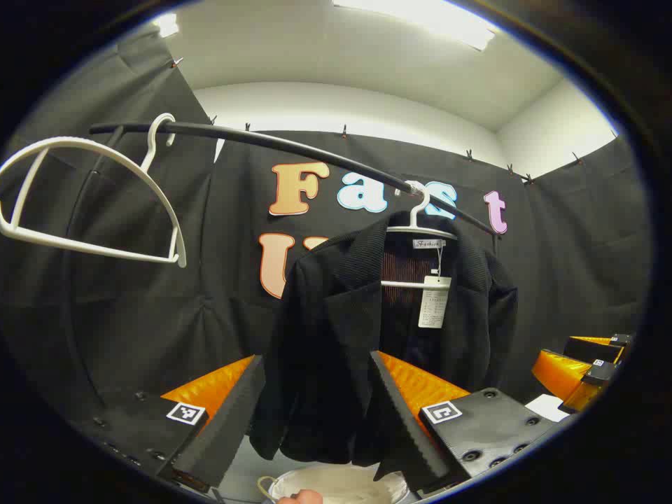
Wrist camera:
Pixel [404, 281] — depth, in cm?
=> 34.5 cm
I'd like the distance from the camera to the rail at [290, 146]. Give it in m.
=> 0.246 m
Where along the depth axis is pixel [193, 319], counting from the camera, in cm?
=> 75.0 cm
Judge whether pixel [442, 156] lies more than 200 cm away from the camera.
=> no
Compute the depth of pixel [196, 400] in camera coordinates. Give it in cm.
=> 6.4 cm
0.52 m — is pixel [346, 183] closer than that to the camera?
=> no
